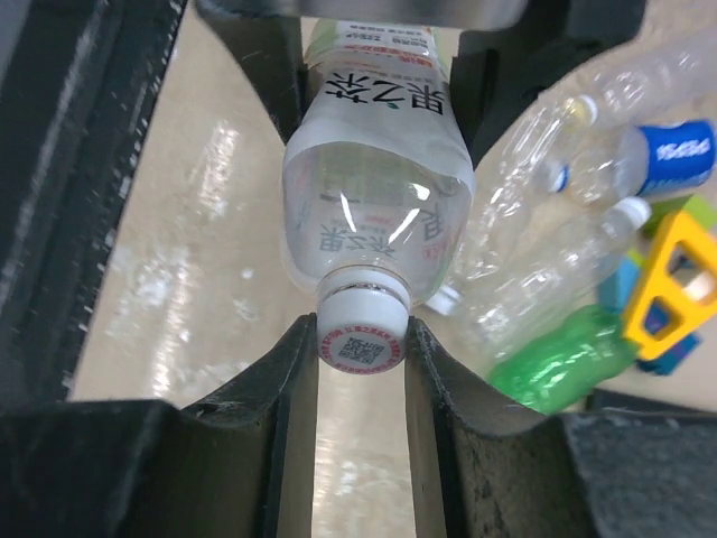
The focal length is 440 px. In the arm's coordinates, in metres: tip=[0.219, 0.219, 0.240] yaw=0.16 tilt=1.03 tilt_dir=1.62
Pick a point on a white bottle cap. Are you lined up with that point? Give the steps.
White bottle cap: at (446, 297)
Going straight down, the gripper lands at: (318, 334)
Gap right in the image: about 0.104 m
Gap up in the image: about 0.030 m
Image right, in the arm's axes = (cos(yaw), sin(yaw)) = (cos(0.16), sin(0.16)) = (0.987, 0.159)
Image up, in the arm's axes = (-sin(yaw), cos(yaw)) = (-0.159, 0.987)
Move = gap right * image right + gap up * image up = 0.104 * (0.987, 0.159) + 0.030 * (-0.159, 0.987) = (0.098, 0.046) m
New position = tip + move = (0.219, 0.219) + (0.098, 0.046) = (0.317, 0.265) m
Length of the move = sqrt(0.098^2 + 0.046^2) = 0.108 m
Lined up (within 0.02 m)? 0.108 >= 0.02, so no
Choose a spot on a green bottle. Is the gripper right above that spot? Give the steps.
Green bottle: at (564, 363)
Going straight down, the gripper lands at: (318, 334)
Gap right in the image: about 0.195 m
Gap up in the image: about -0.024 m
Image right, in the arm's axes = (cos(yaw), sin(yaw)) = (cos(0.16), sin(0.16)) = (0.987, 0.159)
Image up, in the arm's axes = (-sin(yaw), cos(yaw)) = (-0.159, 0.987)
Move = gap right * image right + gap up * image up = 0.195 * (0.987, 0.159) + (-0.024) * (-0.159, 0.987) = (0.196, 0.007) m
New position = tip + move = (0.219, 0.219) + (0.196, 0.007) = (0.415, 0.226) m
Length of the move = sqrt(0.196^2 + 0.007^2) = 0.196 m
Lined up (within 0.02 m)? 0.196 >= 0.02, so no
